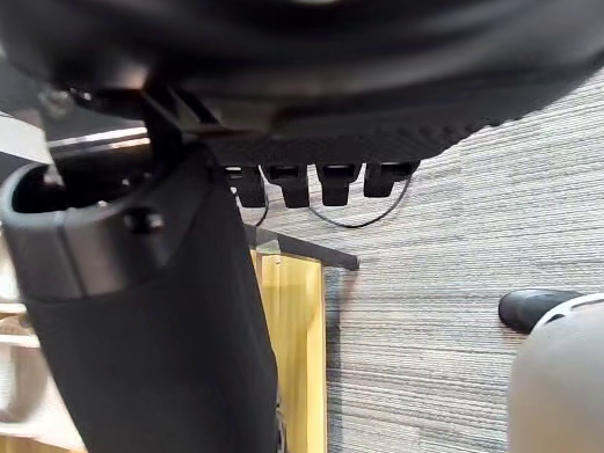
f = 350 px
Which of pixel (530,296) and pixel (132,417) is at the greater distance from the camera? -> Pixel (530,296).
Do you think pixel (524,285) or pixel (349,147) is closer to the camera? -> Pixel (349,147).
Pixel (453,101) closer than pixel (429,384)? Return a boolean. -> True
